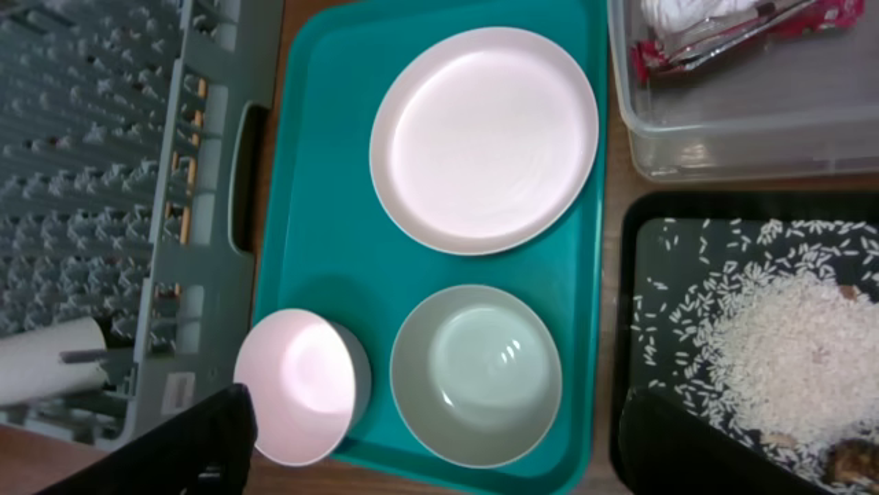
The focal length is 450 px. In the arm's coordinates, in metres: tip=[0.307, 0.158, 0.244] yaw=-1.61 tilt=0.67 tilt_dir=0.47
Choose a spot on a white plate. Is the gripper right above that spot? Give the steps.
White plate: pixel (484, 145)
Going straight down, the gripper lands at: (555, 342)
Error right in the picture ≈ -0.056 m
Error up in the picture ≈ 0.156 m
Picture right, in the arm's axes = (cos(yaw), sin(yaw)) = (cos(-1.61), sin(-1.61)) = (-0.039, -0.999)
Picture up, in the arm's axes = (-sin(yaw), cos(yaw)) = (0.999, -0.039)
Move = error right * picture right + error up * picture up = -0.056 * (-0.039, -0.999) + 0.156 * (0.999, -0.039) = (0.158, 0.050) m
Target = tip + move = (0.307, 0.158) + (0.158, 0.050) = (0.465, 0.208) m
Length of the move = sqrt(0.158^2 + 0.050^2) = 0.166 m
Lined up (within 0.02 m)? 0.166 >= 0.02, so no
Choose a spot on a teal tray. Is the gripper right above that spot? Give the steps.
Teal tray: pixel (346, 268)
Going straight down, the gripper lands at: (555, 342)
Error right in the picture ≈ -0.186 m
Error up in the picture ≈ 0.058 m
Picture right, in the arm's axes = (cos(yaw), sin(yaw)) = (cos(-1.61), sin(-1.61)) = (-0.039, -0.999)
Picture up, in the arm's axes = (-sin(yaw), cos(yaw)) = (0.999, -0.039)
Move = error right * picture right + error up * picture up = -0.186 * (-0.039, -0.999) + 0.058 * (0.999, -0.039) = (0.065, 0.184) m
Target = tip + move = (0.307, 0.158) + (0.065, 0.184) = (0.372, 0.342) m
Length of the move = sqrt(0.065^2 + 0.184^2) = 0.195 m
Lined up (within 0.02 m)? 0.195 >= 0.02, so no
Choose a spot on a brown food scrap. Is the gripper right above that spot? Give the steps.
Brown food scrap: pixel (853, 461)
Going straight down, the gripper lands at: (555, 342)
Error right in the picture ≈ 0.159 m
Error up in the picture ≈ -0.060 m
Picture right, in the arm's axes = (cos(yaw), sin(yaw)) = (cos(-1.61), sin(-1.61)) = (-0.039, -0.999)
Picture up, in the arm's axes = (-sin(yaw), cos(yaw)) = (0.999, -0.039)
Move = error right * picture right + error up * picture up = 0.159 * (-0.039, -0.999) + (-0.060) * (0.999, -0.039) = (-0.066, -0.157) m
Target = tip + move = (0.307, 0.158) + (-0.066, -0.157) = (0.241, 0.001) m
Length of the move = sqrt((-0.066)^2 + (-0.157)^2) = 0.170 m
Lined up (within 0.02 m)? 0.170 >= 0.02, so no
